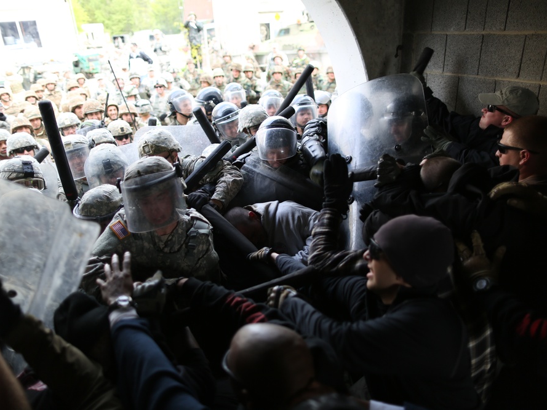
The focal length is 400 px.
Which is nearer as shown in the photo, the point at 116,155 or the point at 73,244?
the point at 73,244

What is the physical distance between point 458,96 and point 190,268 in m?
3.13

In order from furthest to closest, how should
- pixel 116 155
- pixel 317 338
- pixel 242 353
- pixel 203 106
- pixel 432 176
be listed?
pixel 203 106 > pixel 116 155 > pixel 432 176 > pixel 317 338 > pixel 242 353

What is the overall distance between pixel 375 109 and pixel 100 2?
1352 inches

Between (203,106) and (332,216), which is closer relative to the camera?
(332,216)

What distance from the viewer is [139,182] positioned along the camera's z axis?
2.42 m

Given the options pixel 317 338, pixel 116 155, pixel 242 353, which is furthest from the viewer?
pixel 116 155

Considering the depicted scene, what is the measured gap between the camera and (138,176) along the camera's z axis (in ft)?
8.11

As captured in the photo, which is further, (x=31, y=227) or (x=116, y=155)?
(x=116, y=155)

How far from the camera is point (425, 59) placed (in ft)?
12.9

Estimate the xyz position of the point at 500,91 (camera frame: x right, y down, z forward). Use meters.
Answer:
(1.79, -0.90, 3.17)

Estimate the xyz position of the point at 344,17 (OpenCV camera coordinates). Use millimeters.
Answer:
(698, -1854, 3951)

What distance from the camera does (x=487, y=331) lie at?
64.2 inches

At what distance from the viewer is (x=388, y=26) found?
4206 millimetres

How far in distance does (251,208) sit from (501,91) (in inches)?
86.8

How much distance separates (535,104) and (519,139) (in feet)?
3.27

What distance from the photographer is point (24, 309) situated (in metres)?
1.57

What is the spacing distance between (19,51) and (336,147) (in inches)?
842

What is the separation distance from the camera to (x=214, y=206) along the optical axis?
3520mm

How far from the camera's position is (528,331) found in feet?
5.03

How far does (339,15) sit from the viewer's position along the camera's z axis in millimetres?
3985

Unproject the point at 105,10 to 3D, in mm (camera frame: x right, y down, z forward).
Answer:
(-13076, -15173, 30770)

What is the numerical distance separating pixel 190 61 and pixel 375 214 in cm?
1572
